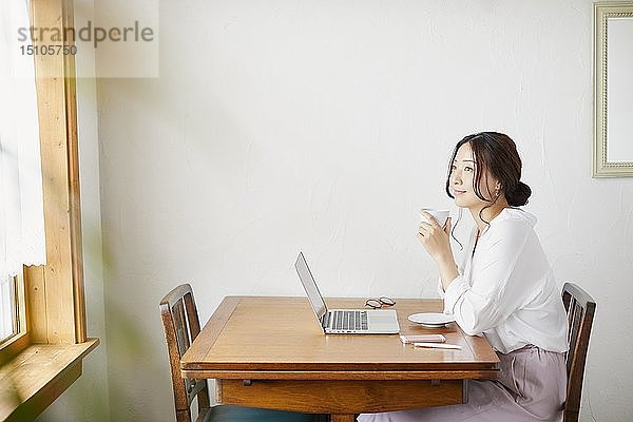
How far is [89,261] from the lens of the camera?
1.65 ft

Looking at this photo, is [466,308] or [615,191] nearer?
[466,308]

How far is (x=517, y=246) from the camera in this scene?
2.37 metres

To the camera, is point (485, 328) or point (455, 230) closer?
point (485, 328)

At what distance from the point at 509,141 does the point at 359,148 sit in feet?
2.32

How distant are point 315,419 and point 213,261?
31.1 inches

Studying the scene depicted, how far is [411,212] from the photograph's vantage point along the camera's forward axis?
10.2 feet

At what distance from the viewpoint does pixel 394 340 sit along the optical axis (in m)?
2.38

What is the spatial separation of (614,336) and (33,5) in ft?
7.76

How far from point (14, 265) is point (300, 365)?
796mm

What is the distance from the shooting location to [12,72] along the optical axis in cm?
154

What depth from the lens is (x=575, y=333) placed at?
2438 millimetres

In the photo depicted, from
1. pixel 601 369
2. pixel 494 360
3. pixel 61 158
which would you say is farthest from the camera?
pixel 601 369

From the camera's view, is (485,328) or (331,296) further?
(331,296)

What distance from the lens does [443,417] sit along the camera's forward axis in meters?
2.31

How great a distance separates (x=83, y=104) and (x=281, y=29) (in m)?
0.78

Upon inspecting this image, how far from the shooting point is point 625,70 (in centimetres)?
303

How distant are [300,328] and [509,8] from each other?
1.45 meters

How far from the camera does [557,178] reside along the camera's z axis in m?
3.08

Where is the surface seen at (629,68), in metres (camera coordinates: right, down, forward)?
(1.17, -0.53, 3.03)

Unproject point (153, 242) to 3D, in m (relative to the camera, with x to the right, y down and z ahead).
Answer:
(-0.63, 0.12, 3.15)

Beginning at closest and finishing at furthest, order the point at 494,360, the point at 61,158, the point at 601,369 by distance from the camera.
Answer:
the point at 494,360, the point at 61,158, the point at 601,369

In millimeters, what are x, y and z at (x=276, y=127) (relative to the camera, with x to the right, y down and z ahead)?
(-150, -318, 3086)
